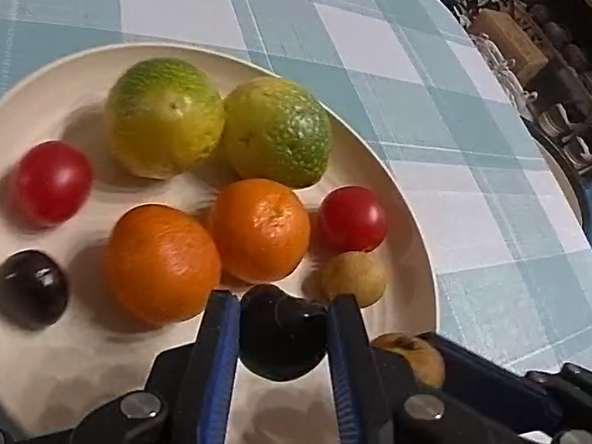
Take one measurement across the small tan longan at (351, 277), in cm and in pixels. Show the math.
Real size ≈ 3.3 cm
Endpoints: (319, 270), (388, 285)
Size in pixels = √((388 - 319)² + (285 - 270)²) = 71 px
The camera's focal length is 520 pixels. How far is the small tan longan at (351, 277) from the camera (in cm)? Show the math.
Depth = focal length · real size / size in pixels = 520 · 3.3 / 71 = 24.2 cm
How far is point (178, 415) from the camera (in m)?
0.078
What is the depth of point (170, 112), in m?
0.202
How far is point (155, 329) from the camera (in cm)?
19.5
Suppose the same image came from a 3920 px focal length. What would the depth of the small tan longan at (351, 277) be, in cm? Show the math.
Depth = focal length · real size / size in pixels = 3920 · 3.3 / 71 = 182.2 cm
